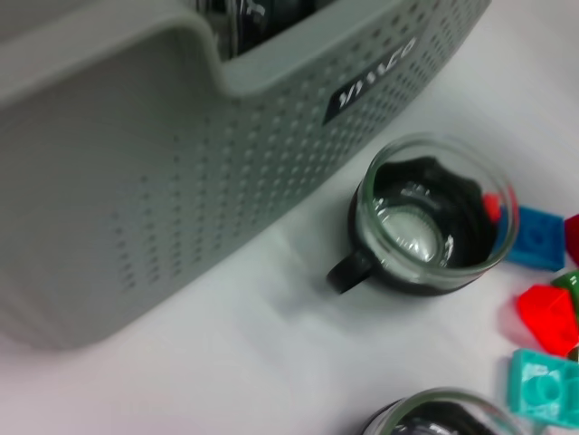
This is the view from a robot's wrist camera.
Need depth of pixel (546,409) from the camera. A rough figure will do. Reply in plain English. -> Pixel (546,409) lies at roughly 26 cm from the camera.
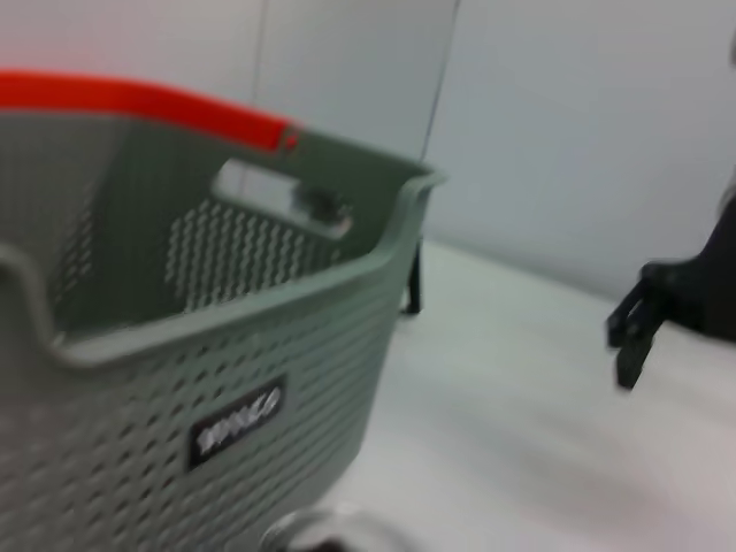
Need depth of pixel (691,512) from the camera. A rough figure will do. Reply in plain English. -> Pixel (691,512) lies at roughly 47 cm from the camera.
